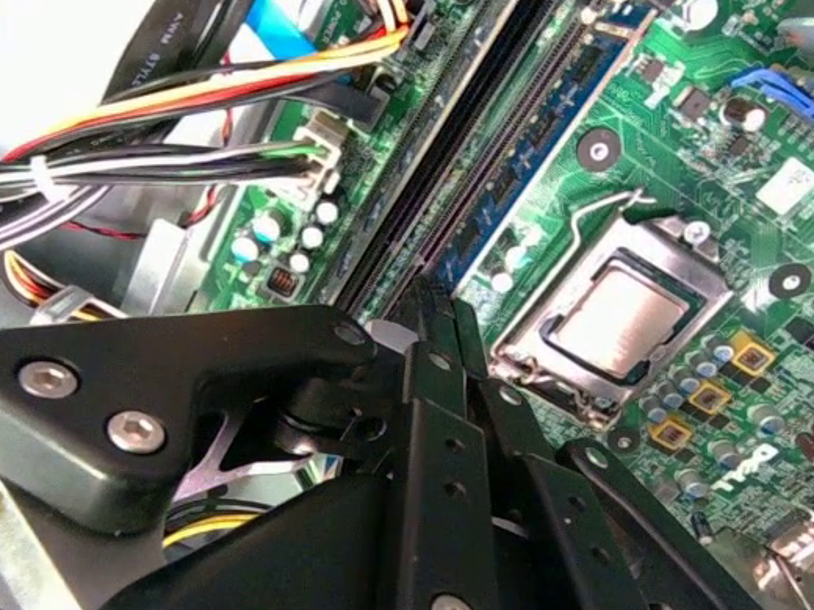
Suppose the left side of the image were blacked out. Would the CPU socket be hidden?

no

If I add a logo on one half, which half keeps it off the CPU socket, right or left?

left

Would the motherboard near (648, 190) have to move leftward in the picture to reach its centre?

yes

Would lifting the motherboard near (648, 190) straight up in the picture leave it on the right side of the image?

yes

